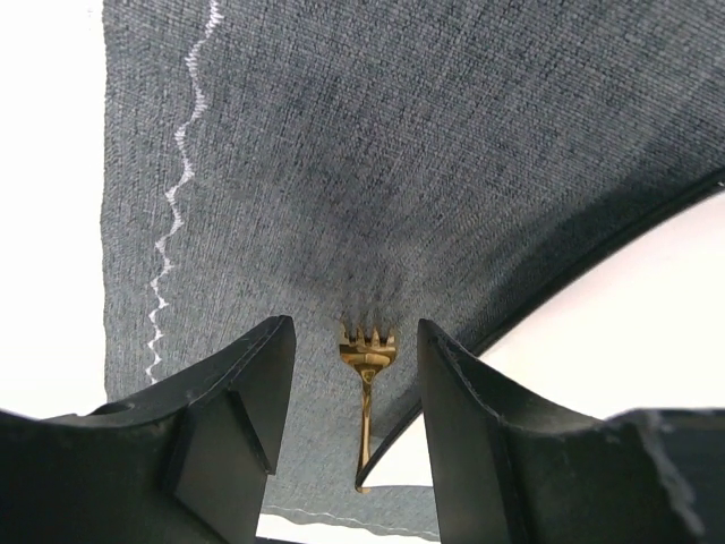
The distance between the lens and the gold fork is eighteen centimetres.
